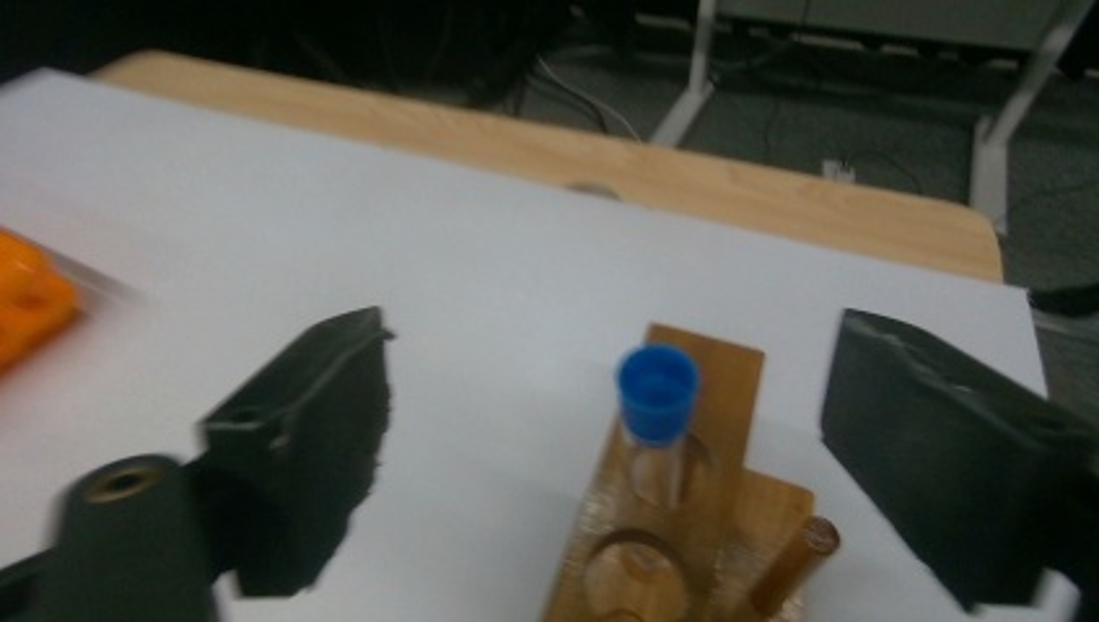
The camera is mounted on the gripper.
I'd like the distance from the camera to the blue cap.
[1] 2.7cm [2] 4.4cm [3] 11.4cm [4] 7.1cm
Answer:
[3]
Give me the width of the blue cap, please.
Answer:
1.5cm
